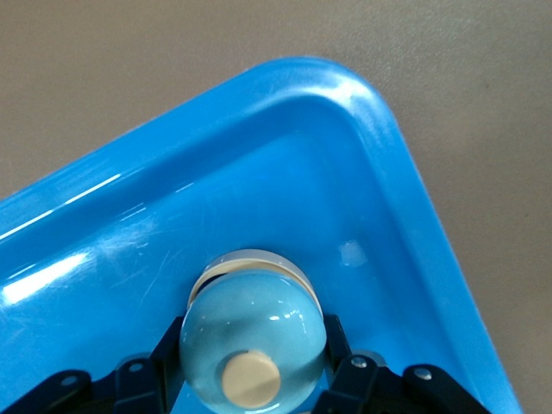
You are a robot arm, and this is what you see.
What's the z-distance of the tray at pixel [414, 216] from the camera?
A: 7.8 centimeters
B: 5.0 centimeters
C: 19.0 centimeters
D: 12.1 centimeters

D

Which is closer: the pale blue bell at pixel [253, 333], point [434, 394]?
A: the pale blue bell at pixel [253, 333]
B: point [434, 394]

B

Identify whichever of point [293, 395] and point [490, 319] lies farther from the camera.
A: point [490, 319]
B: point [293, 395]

A

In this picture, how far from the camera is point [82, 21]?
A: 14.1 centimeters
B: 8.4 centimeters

A

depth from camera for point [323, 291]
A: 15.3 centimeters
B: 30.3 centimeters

A

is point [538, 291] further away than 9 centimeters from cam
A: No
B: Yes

B

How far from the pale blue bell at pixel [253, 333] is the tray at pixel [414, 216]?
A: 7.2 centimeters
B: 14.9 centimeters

A

